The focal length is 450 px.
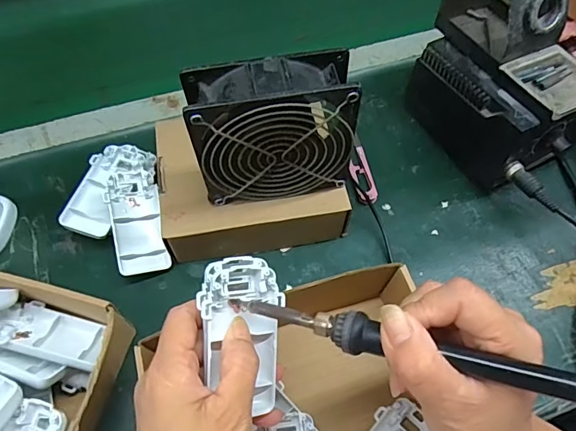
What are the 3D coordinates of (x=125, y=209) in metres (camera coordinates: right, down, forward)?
(-0.149, -0.006, 0.414)

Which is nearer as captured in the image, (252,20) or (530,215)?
(530,215)

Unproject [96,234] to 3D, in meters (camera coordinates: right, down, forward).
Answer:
(-0.172, 0.017, 0.403)

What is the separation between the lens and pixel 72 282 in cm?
40.9

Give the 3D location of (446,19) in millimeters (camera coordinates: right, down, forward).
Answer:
(156, -194, 445)

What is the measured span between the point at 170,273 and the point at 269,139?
6.45 inches

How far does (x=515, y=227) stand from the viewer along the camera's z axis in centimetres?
44.7

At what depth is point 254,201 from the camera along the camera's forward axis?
0.394 m

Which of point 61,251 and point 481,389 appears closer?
point 481,389

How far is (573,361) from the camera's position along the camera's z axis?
15.06 inches

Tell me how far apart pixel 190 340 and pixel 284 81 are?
0.573 ft

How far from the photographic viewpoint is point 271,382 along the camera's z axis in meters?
0.288

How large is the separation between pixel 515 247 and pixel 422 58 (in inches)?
8.23

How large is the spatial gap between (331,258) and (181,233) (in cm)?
14.1

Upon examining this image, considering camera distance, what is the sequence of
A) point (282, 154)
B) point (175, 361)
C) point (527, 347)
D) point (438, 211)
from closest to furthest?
1. point (527, 347)
2. point (175, 361)
3. point (282, 154)
4. point (438, 211)

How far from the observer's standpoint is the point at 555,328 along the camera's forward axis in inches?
15.61

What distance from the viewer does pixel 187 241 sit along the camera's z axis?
1.278 feet

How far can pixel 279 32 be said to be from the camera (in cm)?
69.9

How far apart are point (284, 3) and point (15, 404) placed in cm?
61.1

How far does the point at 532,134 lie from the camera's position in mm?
427

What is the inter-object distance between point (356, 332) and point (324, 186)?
0.180 meters

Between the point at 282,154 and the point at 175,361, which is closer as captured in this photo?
the point at 175,361

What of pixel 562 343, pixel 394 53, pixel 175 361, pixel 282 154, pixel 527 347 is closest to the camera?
pixel 527 347
